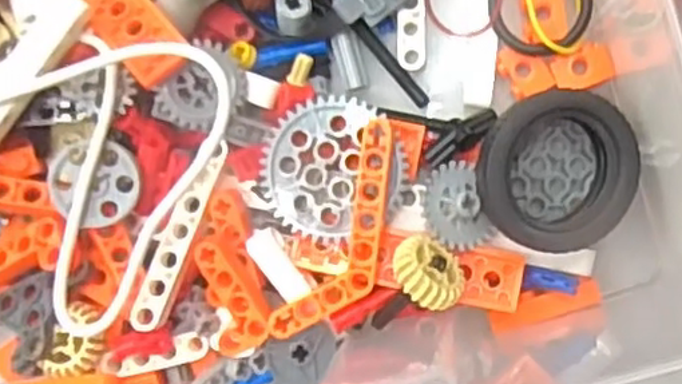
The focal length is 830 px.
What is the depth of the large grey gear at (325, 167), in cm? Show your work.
Edge pixels: (330, 95), (295, 233)
Actual size ≈ 4.0 cm
Apparent size = √((330 - 295)² + (233 - 95)²) = 142 px
Depth = focal length × actual size / apparent size = 830 × 4.0 / 142 = 23.4 cm
